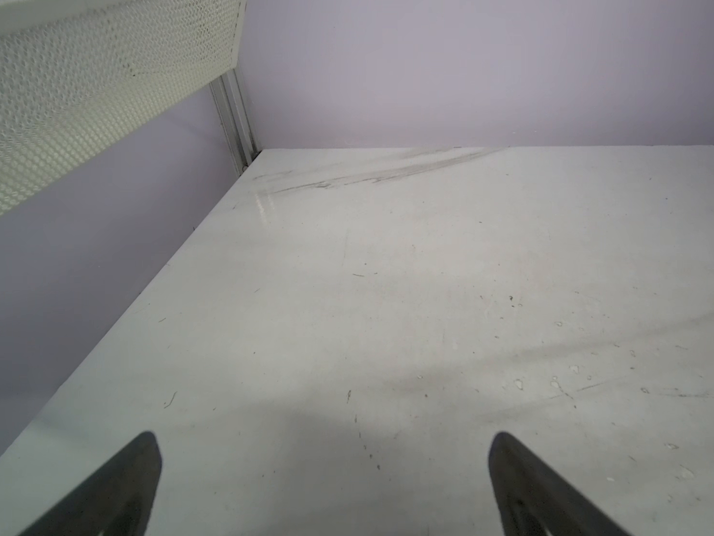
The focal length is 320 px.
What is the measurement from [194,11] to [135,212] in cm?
20.7

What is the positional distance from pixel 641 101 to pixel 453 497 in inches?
16.05

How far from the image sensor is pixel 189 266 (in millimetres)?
294

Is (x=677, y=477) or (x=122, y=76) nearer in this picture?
(x=122, y=76)

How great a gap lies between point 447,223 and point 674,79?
26.3 cm

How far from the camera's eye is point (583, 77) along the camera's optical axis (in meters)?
0.355

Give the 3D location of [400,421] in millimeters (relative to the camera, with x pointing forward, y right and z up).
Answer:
(184, 23, -80)

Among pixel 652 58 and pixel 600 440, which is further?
pixel 652 58

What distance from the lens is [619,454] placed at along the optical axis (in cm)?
16.8

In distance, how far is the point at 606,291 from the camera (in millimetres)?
235

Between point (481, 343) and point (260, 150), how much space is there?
41.0 cm

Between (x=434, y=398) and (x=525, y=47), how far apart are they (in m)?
0.345

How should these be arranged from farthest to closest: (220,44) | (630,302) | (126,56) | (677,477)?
(630,302)
(220,44)
(677,477)
(126,56)

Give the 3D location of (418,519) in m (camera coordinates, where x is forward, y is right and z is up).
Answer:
(0.153, 0.027, -0.108)

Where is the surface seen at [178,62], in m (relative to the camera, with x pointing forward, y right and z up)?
(0.174, -0.101, 0.108)

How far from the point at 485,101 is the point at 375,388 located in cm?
33.7

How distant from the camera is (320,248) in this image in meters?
0.294

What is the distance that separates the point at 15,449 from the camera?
0.607 ft

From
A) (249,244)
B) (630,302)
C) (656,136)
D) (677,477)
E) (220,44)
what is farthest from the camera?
(656,136)

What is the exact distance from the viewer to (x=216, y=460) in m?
0.175

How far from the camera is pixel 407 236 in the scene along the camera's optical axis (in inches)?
11.59

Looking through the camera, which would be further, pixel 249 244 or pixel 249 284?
pixel 249 244

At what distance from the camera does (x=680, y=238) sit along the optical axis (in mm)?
264
